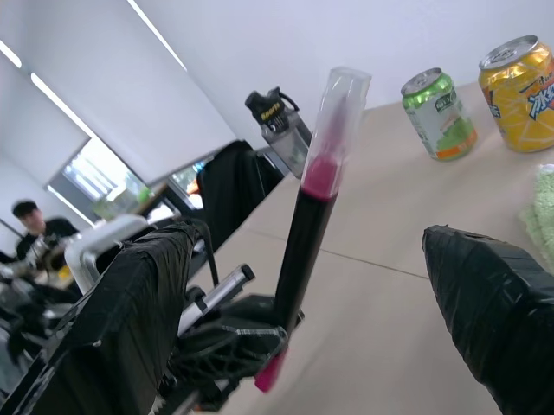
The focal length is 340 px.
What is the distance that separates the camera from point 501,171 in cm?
37.9

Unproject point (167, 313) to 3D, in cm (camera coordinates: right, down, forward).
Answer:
(-2.4, 2.4, 7.6)

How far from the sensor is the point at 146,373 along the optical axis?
0.065 meters

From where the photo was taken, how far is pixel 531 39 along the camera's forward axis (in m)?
0.316

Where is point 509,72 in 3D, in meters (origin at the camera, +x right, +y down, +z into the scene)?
(0.222, -0.128, 0.319)

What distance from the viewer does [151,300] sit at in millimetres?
67

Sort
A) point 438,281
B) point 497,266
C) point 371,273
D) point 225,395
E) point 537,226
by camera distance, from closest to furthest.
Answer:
point 497,266 → point 438,281 → point 225,395 → point 537,226 → point 371,273

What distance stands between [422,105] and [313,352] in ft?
0.999

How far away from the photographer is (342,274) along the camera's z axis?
0.417 meters

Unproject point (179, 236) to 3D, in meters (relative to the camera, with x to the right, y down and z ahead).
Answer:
(-0.025, 0.008, 0.090)

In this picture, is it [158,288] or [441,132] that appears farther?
[441,132]

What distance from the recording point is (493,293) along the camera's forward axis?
0.220ft

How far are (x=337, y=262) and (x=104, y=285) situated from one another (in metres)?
0.398

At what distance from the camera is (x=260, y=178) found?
1.007m

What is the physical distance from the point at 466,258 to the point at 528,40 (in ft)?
1.153

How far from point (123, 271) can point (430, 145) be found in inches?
17.14

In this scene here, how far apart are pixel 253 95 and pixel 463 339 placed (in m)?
0.629

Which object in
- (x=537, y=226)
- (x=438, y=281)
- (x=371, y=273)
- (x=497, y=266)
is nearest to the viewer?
(x=497, y=266)

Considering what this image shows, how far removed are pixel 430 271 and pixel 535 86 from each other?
322mm

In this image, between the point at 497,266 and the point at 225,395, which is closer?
the point at 497,266

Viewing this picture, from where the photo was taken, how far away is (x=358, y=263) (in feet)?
1.361

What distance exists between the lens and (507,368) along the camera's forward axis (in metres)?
0.065
